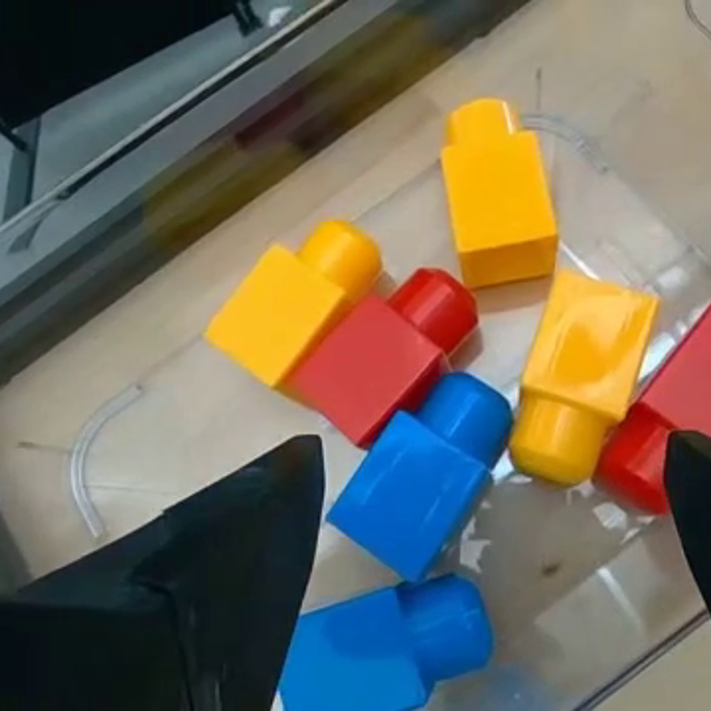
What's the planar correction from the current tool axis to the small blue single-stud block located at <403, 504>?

Left by 0.7 inches; down by 1.7 inches.

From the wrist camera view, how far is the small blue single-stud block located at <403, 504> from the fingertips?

2.9 inches.

